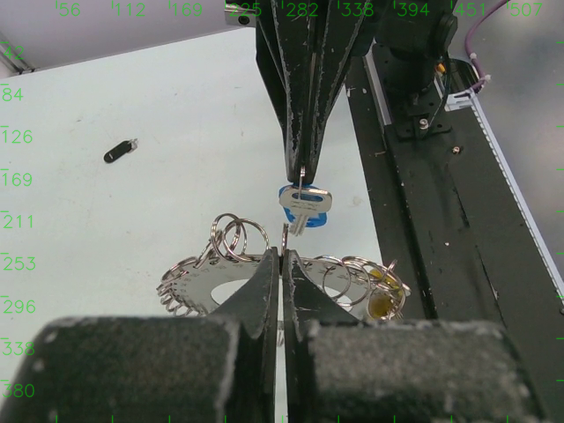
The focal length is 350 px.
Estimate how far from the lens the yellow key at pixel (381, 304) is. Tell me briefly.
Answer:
Looks like 8 in.
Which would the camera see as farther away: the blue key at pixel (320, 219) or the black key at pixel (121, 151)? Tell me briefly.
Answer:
The black key is more distant.
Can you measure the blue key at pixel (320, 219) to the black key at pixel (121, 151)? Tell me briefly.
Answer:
They're about 18 in apart.
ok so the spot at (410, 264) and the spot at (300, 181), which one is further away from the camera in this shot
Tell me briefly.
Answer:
It's the spot at (410, 264).
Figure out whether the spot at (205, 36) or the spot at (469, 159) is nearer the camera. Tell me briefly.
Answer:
Closer: the spot at (469, 159)
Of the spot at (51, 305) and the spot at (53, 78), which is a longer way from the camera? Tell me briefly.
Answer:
The more distant is the spot at (53, 78).
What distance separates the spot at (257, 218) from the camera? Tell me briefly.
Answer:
It's roughly 18 in from the lens.
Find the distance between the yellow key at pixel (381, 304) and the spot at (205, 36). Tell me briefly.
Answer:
Best guess: 25 in.
